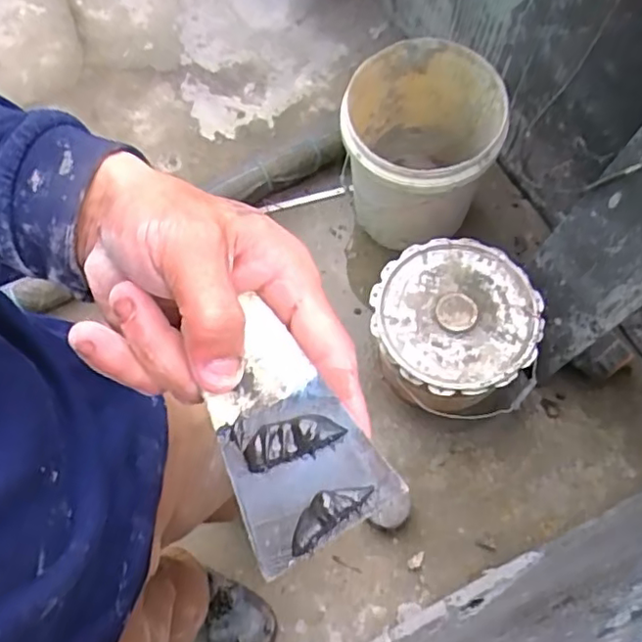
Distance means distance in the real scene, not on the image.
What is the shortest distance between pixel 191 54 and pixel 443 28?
0.755m

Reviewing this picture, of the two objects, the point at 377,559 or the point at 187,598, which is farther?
the point at 377,559

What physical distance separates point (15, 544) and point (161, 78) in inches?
62.53

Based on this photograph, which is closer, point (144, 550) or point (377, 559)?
point (144, 550)

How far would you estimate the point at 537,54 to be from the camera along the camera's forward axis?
1119mm

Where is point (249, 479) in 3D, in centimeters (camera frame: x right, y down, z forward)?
(-2.6, 5.6, 22.0)

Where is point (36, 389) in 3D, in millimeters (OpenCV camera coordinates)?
(-176, 43, 385)

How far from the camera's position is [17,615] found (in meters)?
0.319

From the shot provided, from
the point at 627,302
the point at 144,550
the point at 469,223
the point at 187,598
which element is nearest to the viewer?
the point at 144,550

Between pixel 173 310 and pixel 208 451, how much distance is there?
43.4 centimetres

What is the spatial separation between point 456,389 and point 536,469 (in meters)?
0.299

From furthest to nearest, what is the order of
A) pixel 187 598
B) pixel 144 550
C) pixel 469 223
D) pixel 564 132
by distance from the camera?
pixel 469 223 > pixel 564 132 > pixel 187 598 > pixel 144 550

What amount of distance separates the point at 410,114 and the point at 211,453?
0.912 meters

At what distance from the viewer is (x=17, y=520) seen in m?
0.327

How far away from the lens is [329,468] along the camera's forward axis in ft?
0.719

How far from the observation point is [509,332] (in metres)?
1.099

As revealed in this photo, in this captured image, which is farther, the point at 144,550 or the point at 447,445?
the point at 447,445

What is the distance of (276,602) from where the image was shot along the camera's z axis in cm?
119.6

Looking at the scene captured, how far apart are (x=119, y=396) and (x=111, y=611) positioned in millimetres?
154

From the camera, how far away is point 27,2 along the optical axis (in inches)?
72.41

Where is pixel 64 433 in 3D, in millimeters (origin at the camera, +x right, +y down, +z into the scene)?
(-161, 70, 390)

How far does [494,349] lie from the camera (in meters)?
1.094

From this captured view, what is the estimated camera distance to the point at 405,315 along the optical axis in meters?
1.126
